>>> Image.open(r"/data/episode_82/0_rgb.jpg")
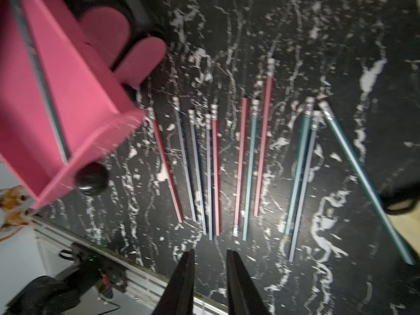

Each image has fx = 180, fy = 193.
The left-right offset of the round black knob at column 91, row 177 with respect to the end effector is 11.2 cm to the left.
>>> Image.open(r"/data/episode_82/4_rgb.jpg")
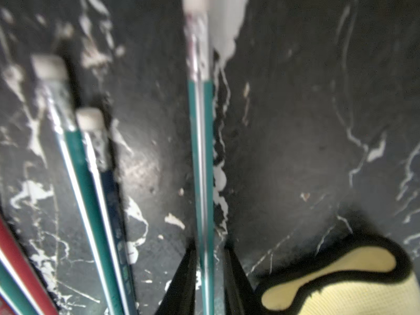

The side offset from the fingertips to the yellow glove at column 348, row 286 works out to 6.5 cm to the right.
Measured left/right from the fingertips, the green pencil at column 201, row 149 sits 0.4 cm to the left.
